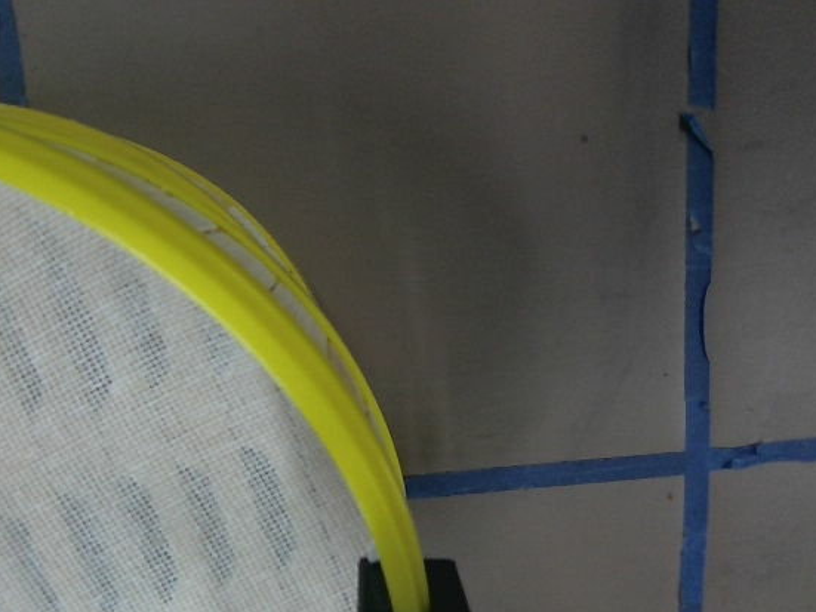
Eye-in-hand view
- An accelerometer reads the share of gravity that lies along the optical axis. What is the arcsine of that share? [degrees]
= 81
